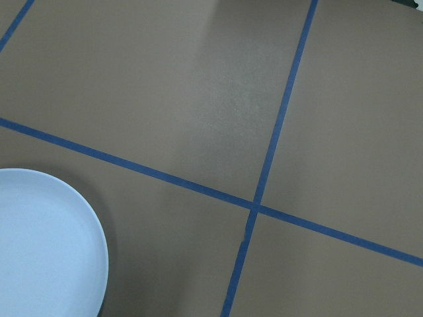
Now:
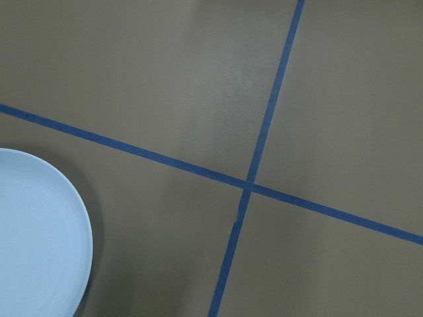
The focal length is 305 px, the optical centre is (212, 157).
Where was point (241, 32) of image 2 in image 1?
[249, 58]
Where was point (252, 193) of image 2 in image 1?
[259, 213]
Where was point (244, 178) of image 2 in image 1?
[251, 199]
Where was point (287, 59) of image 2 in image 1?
[292, 85]
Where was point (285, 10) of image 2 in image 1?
[291, 38]
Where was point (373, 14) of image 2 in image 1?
[373, 43]
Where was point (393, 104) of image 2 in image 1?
[392, 129]
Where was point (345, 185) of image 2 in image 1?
[346, 207]
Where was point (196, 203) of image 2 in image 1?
[205, 222]
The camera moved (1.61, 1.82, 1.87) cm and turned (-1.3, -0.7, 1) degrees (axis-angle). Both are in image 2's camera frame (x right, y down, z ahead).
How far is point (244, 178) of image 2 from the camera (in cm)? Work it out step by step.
Same point in image 1: (251, 199)
Lens distortion: small
Without the rotation = (251, 199) rotated by (1.3, 0.7, -1) degrees = (255, 191)
Parallax in y = 191 − 178 = 13 px
Pixels from centre = 191 − 157 = 34 px
Depth = (focal length × move down − pixels from centre × move ahead) / parallax = (305 × 1.82 − 34 × 1.87) / 13 = (555.1 − 63.58) / 13 = 491.52 / 13 = 37.8 cm
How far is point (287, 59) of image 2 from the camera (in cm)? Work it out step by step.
Same point in image 1: (292, 85)
Lens distortion: small
Without the rotation = (292, 85) rotated by (1.3, 0.7, -1) degrees = (295, 76)
Parallax in y = 76 − 59 = 17 px
Pixels from centre = 76 − 157 = -81 px
Depth = (focal length × move down − pixels from centre × move ahead) / parallax = (305 × 1.82 − (-81) × 1.87) / 17 = (555.1 − (-151.47)) / 17 = 706.57 / 17 = 41.6 cm
